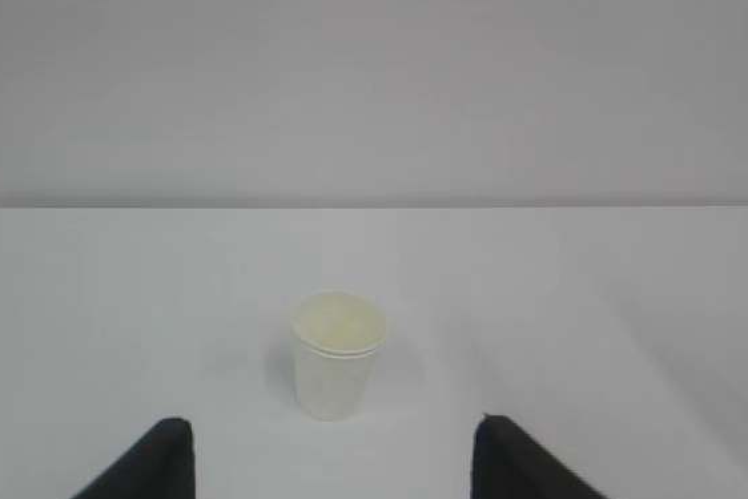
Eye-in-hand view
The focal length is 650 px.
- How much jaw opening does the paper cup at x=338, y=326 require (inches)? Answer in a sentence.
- The real-world width of the paper cup at x=338, y=326 is close to 2.4in.
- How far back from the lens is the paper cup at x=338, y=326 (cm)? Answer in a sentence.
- From the viewpoint of this photo, the paper cup at x=338, y=326 is 51.9cm away.
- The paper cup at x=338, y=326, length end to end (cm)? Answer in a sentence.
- Based on the photo, the length of the paper cup at x=338, y=326 is estimated at 10.0cm.
